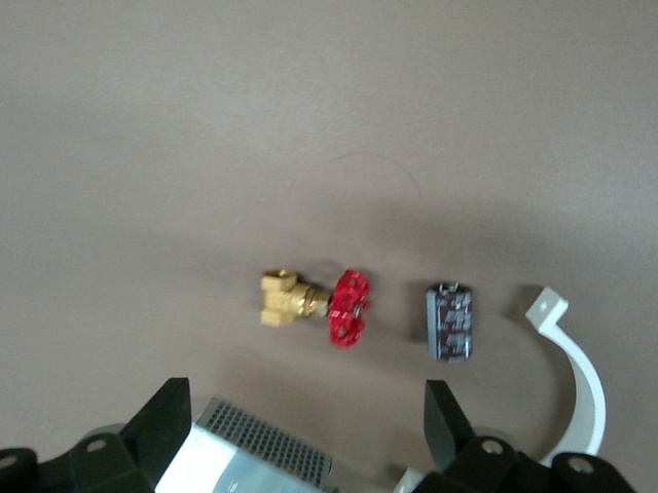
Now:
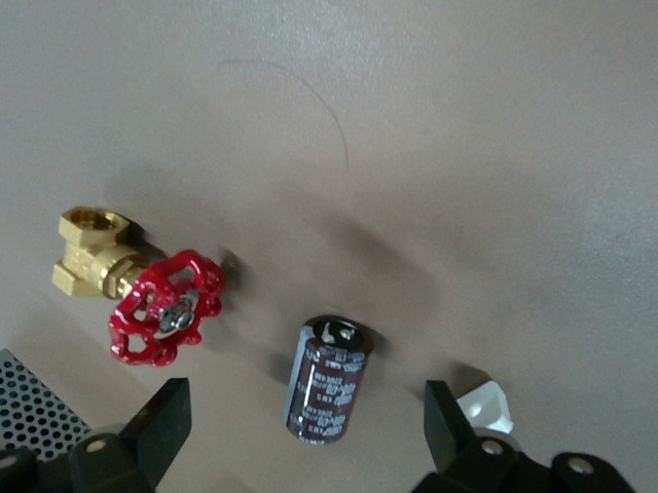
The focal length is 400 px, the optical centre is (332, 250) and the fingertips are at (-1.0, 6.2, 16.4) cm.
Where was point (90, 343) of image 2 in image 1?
[278, 366]
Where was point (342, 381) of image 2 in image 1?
[464, 312]
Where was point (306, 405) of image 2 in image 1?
[447, 335]
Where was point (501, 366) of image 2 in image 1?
[546, 277]
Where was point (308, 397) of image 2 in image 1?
[447, 330]
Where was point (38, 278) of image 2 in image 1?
[233, 335]
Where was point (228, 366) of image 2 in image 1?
[380, 344]
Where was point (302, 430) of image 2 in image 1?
[449, 355]
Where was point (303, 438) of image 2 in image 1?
[452, 358]
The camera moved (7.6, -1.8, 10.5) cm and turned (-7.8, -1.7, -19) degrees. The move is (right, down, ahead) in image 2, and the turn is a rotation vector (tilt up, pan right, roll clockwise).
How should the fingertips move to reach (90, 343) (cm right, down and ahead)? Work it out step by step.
Same point in image 1: (278, 366)
Lens distortion: small
With the camera's turn undone = (278, 366) rotated by (7.8, 1.7, 19) degrees = (266, 288)
Disparity in x = 266 - 90 = 176 px
Pixels from centre = 266 - 332 = -66 px
Depth = (focal length * move right - pixels from centre * move ahead) / disparity = (400 * 7.6 - (-66) * 10.5) / 176 = (3040 - (-693)) / 176 = 3733 / 176 = 21.2 cm
Right of the camera = (x - centre x) * depth / focal length = (90 - 332) * 21.2 / 400 = -12.8 cm
Down from the camera = (y - centre y) * depth / focal length = (343 - 250) * 21.2 / 400 = 4.9 cm
From the fingertips = (right, down, depth) - fingertips = (-12.8, 4.9, 21.2) - (-1.0, 6.2, 16.4) = (-11.8, -1.3, 4.8) cm
Is that point where the fingertips would close? no
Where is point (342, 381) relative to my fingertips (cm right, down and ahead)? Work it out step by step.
Same point in image 1: (464, 312)
Lens distortion: small
With the camera's turn undone = (464, 312) rotated by (7.8, 1.7, 19) degrees = (456, 299)
Disparity in x = 456 - 342 = 114 px
Pixels from centre = 456 - 332 = 124 px
Depth = (focal length * move right - pixels from centre * move ahead) / disparity = (400 * 7.6 - 124 * 10.5) / 114 = (3040 - 1302) / 114 = 1738 / 114 = 15.2 cm
Right of the camera = (x - centre x) * depth / focal length = (342 - 332) * 15.2 / 400 = 0.4 cm
Down from the camera = (y - centre y) * depth / focal length = (381 - 250) * 15.2 / 400 = 5.0 cm
From the fingertips = (right, down, depth) - fingertips = (0.4, 5.0, 15.2) - (-1.0, 6.2, 16.4) = (1.4, -1.2, -1.2) cm
Is that point where the fingertips would close? maybe
